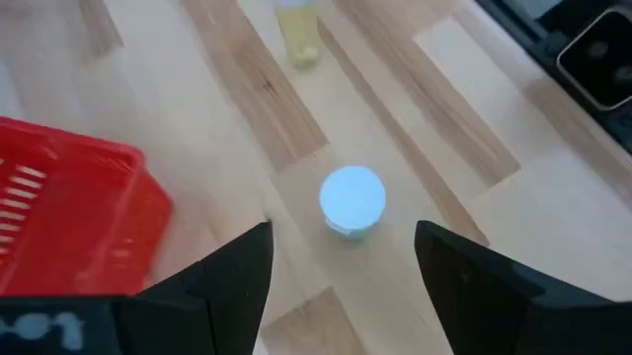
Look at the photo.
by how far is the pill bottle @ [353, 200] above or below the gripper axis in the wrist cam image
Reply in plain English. It's 0.2 inches up.
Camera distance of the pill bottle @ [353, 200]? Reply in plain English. 5.0 inches from the camera.
